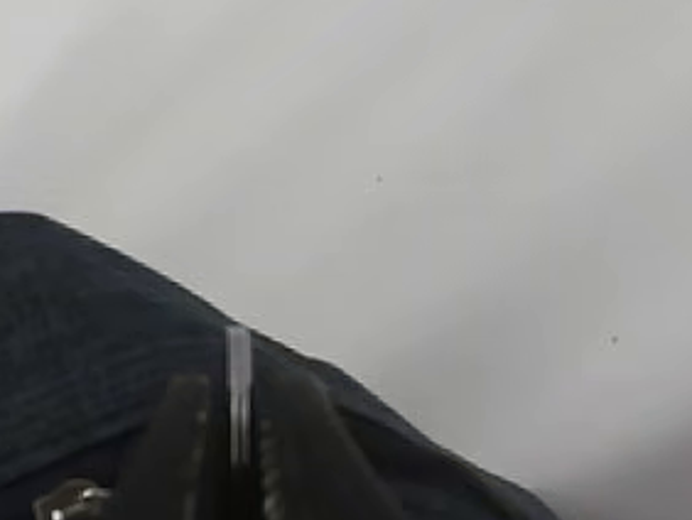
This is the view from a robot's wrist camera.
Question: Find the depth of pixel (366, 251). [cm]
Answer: 39.9

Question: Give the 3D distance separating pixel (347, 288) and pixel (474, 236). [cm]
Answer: 4.7

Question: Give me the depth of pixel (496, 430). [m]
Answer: 0.331

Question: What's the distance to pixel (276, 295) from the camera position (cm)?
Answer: 41.3

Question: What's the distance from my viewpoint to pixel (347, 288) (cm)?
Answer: 39.5

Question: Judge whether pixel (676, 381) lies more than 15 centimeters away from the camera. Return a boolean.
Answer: True

